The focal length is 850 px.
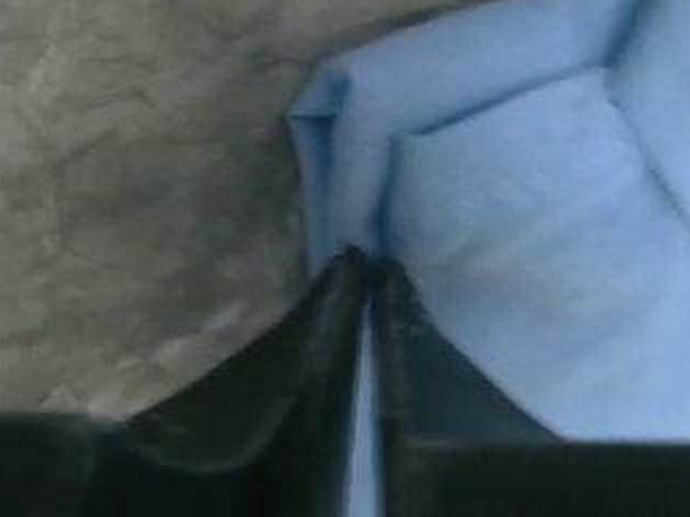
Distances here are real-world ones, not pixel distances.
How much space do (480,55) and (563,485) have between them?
0.372 ft

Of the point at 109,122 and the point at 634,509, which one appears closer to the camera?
the point at 634,509

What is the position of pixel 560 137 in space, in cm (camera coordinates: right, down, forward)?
(3.7, -2.0, 14.1)

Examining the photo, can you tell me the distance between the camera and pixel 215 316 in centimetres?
15.8

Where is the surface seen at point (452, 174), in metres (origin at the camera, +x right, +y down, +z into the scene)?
(0.018, -0.014, 0.138)

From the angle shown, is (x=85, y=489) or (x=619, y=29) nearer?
(x=85, y=489)

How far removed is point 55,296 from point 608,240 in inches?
3.75

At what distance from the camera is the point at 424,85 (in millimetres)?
134

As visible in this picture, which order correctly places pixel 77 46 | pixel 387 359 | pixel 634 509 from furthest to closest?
pixel 77 46 → pixel 387 359 → pixel 634 509

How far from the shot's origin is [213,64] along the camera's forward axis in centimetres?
13.5

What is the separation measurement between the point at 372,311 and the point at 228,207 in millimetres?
37

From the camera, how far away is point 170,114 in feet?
0.446

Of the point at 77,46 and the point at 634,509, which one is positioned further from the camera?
the point at 77,46

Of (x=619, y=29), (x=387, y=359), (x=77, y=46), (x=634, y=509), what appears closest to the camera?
(x=634, y=509)

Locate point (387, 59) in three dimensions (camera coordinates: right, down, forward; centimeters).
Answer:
(0.7, -3.1, 13.2)

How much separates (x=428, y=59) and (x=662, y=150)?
0.155ft

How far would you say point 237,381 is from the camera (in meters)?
0.093

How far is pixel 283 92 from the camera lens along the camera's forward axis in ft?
0.469

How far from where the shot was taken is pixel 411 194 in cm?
13.8

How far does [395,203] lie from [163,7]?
0.156 ft

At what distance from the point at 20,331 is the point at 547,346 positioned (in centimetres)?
9.1

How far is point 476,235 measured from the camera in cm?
14.2

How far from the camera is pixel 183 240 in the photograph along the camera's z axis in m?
0.148
